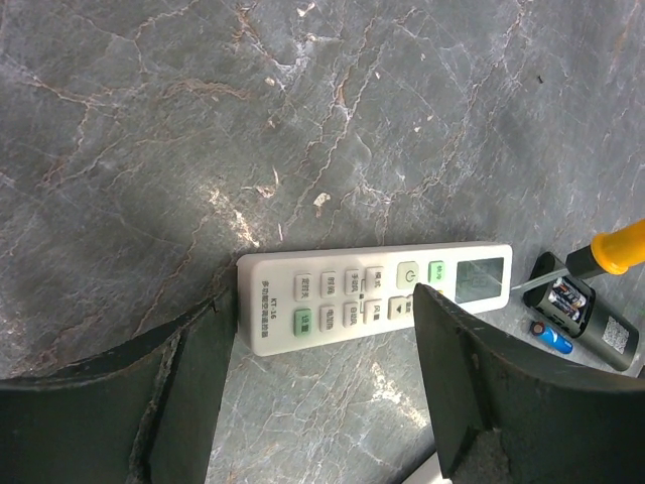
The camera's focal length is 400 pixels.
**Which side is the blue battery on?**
Right

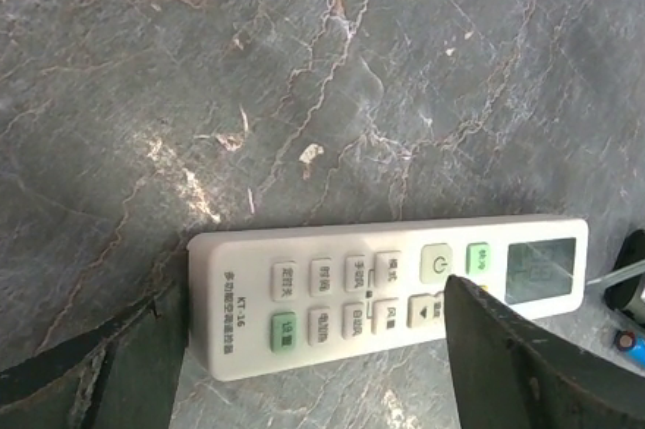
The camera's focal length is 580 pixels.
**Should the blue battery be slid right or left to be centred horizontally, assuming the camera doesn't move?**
Left

